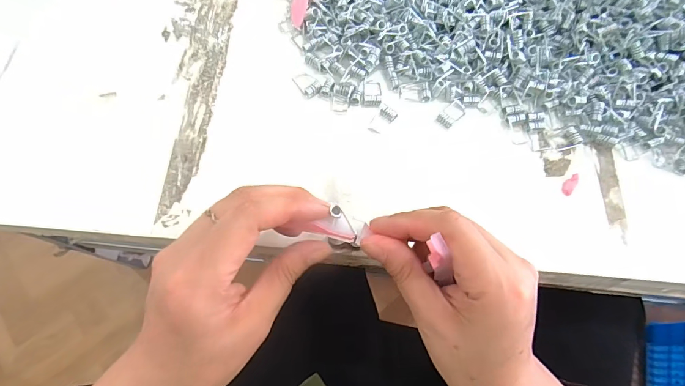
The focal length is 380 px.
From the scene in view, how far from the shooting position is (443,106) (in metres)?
0.288

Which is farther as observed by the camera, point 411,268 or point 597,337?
point 597,337

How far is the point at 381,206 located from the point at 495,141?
10.1 cm

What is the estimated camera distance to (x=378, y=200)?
26.0 centimetres

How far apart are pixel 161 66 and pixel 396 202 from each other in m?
0.209

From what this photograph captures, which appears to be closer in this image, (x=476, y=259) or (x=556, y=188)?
(x=476, y=259)

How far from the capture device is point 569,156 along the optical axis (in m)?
0.274

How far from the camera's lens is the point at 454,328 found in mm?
184

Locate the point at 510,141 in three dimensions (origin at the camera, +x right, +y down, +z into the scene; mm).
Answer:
(126, -38, 277)

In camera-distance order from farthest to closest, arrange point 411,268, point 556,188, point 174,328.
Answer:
point 556,188 → point 411,268 → point 174,328

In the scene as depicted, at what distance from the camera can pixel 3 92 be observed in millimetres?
286

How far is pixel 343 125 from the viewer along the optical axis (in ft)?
0.928

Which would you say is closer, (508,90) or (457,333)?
(457,333)

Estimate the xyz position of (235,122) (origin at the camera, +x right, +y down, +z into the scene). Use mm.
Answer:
(-79, -52, 281)

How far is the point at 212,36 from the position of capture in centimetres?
31.0

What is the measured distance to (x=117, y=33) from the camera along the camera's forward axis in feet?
1.012

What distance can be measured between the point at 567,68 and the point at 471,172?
0.389ft

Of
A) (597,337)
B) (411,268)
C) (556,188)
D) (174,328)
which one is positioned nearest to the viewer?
(174,328)

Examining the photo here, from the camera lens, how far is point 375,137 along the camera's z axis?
277 millimetres

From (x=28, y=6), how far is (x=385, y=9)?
11.44 inches

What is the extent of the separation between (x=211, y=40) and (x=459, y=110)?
0.673ft

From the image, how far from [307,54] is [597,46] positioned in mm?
230

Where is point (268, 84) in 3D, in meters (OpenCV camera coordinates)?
(-0.057, -0.084, 0.294)
